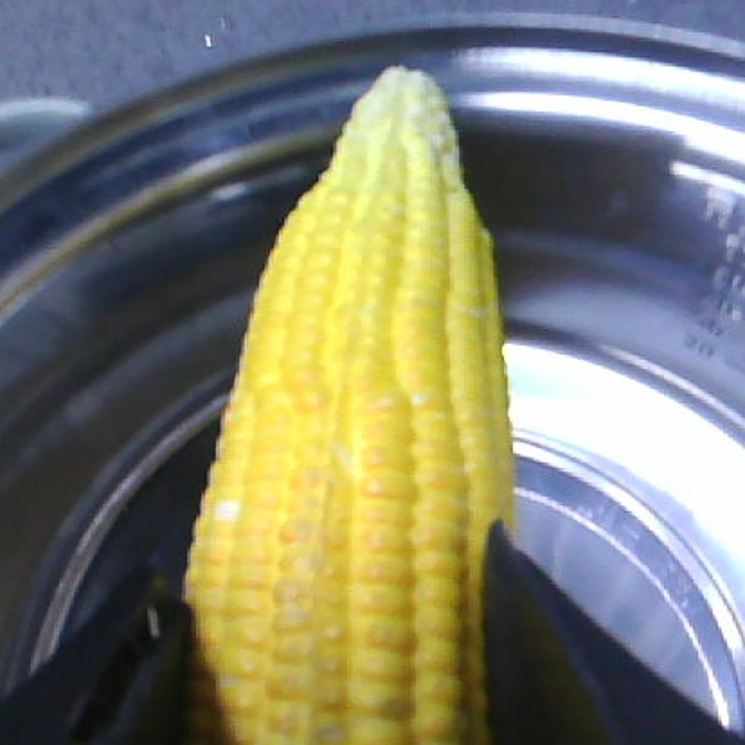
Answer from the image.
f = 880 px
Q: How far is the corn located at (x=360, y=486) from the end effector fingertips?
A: 2.6 cm
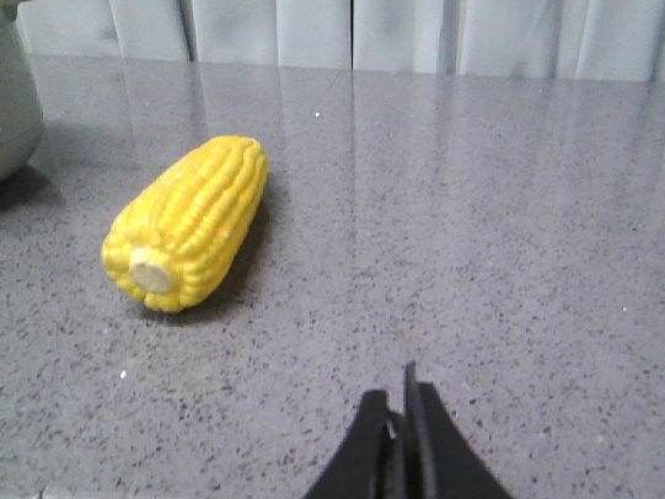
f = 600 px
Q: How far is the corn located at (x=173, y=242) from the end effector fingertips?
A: 16.8 cm
